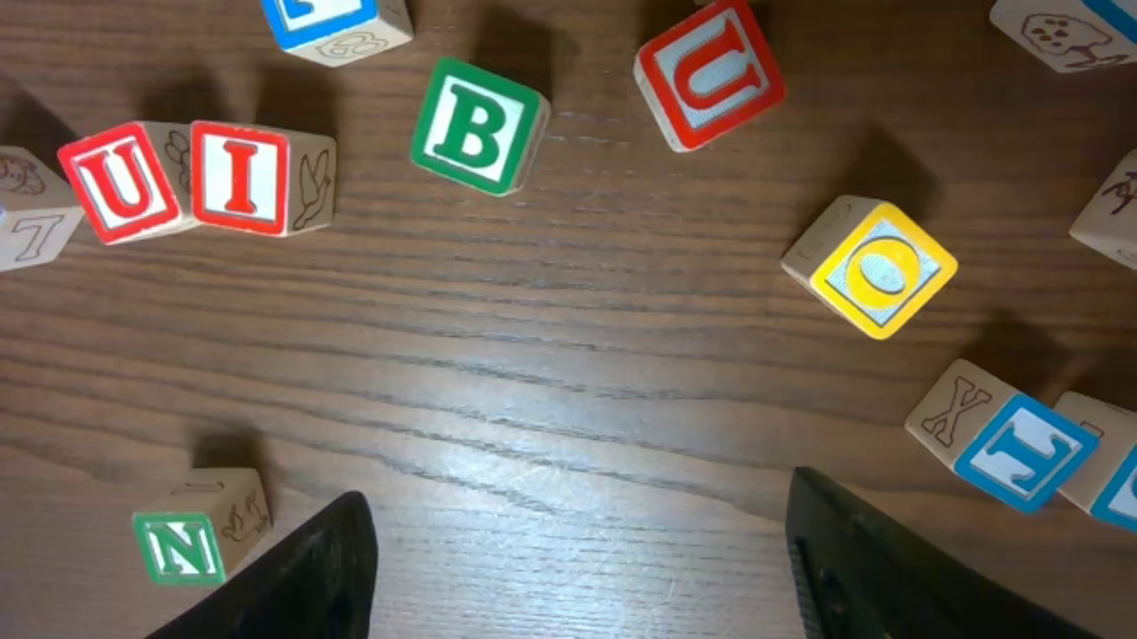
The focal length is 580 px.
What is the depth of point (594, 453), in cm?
21.4
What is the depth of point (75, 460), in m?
0.234
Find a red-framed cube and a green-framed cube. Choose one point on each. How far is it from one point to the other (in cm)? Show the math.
Red-framed cube: at (262, 167), depth ~ 16.4 cm
Green-framed cube: at (484, 118), depth ~ 15.6 cm
Gap in the image plane ~ 6.6 cm
Depth gap = 16.4 - 15.6 = 0.8 cm
Total distance = sqrt(gap in the image plane**2 + depth gap**2) = sqrt(6.6**2 + 0.8**2) = 6.6 cm
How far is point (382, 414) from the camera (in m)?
0.217
